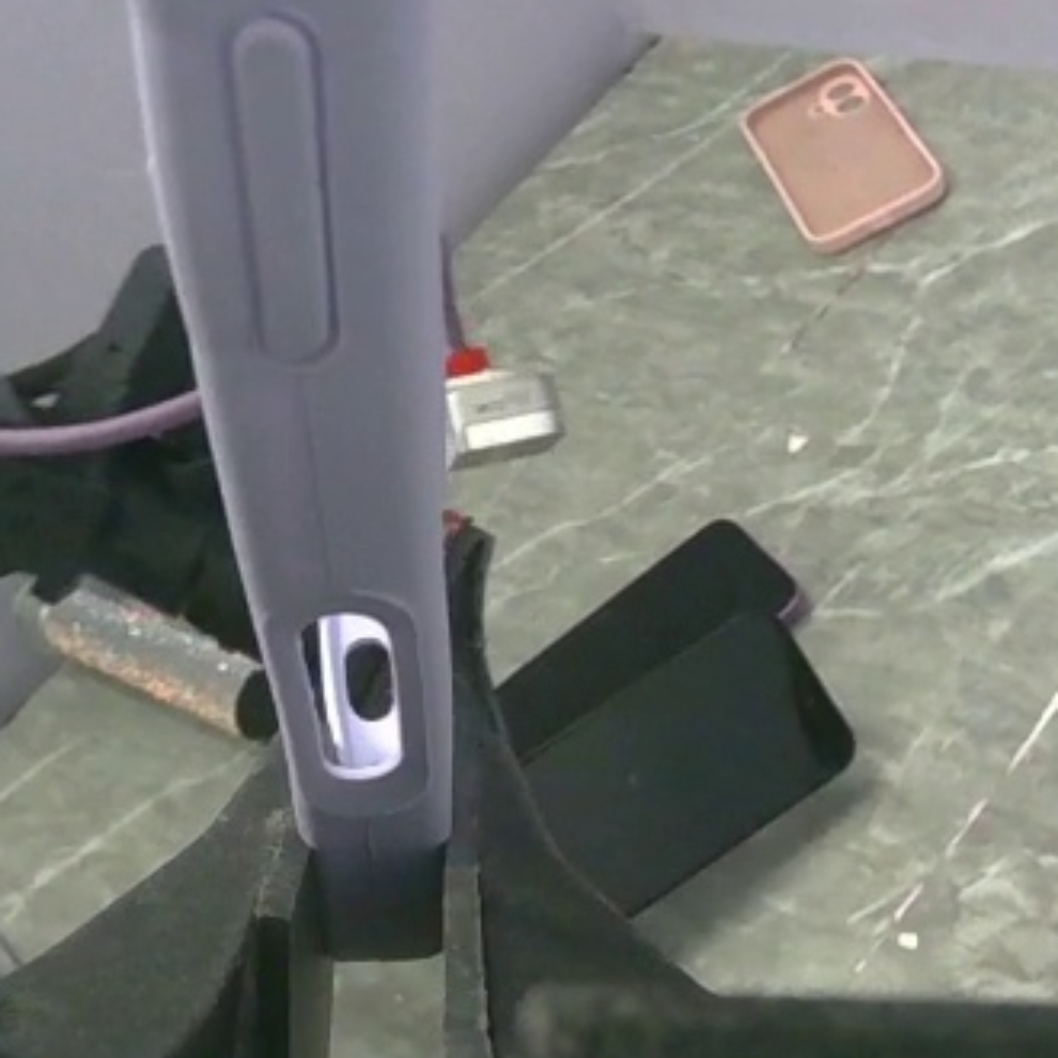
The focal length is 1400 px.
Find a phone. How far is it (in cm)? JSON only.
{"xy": [838, 145], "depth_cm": 78.5}
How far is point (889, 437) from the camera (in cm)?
64.1
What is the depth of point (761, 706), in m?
0.575
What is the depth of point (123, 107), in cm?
78.9
